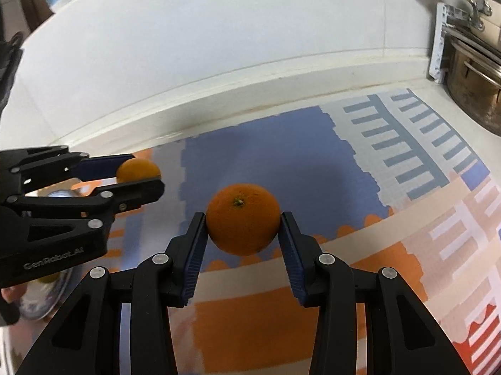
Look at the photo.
**Teleop here, how wide is the larger orange at <242, 215> so I can set the jaws?**
About 0.039 meters.

**How far does the camera sit from the smaller orange at <132, 170>?**
About 0.145 meters.

